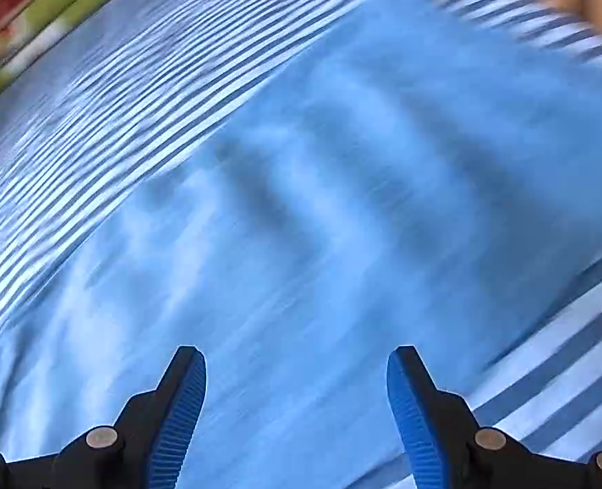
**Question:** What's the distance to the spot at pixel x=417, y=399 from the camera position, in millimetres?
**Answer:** 87

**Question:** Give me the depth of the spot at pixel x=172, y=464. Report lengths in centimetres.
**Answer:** 7.7

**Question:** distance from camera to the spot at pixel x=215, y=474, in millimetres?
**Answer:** 164

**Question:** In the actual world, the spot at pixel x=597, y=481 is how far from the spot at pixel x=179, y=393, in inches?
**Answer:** 3.5

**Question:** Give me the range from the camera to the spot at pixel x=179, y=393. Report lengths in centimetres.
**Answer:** 8.9

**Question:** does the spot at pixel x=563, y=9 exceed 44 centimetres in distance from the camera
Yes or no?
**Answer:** No

